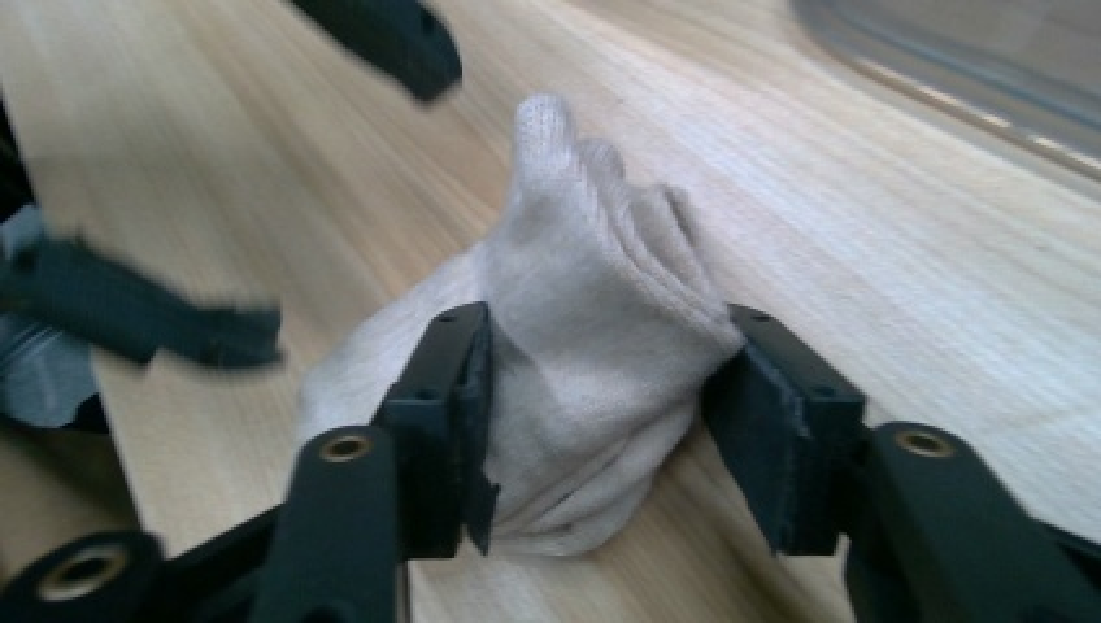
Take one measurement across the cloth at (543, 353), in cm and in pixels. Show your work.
True size ≈ 4.9 cm
Opposite edges: (436, 272), (668, 448)
Size in the image = √((668 - 436)² + (448 - 272)²) = 291 px
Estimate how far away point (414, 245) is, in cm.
14.7
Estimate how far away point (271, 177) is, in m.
0.175
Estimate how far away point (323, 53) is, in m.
0.193
